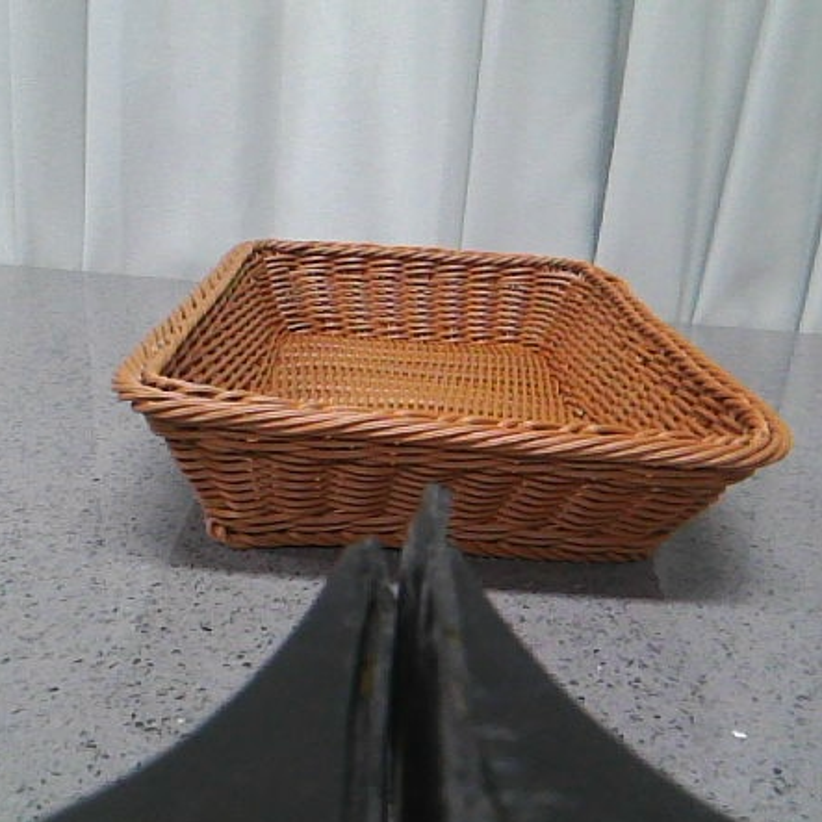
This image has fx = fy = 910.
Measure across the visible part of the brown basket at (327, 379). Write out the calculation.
Physical size ≈ 23.9 cm
Edge pixels: (117, 388), (773, 413)
Size in the image = √((773 - 117)² + (413 - 388)²) = 656 px
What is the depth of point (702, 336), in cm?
75.6
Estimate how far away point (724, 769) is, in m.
0.254
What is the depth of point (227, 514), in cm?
33.5
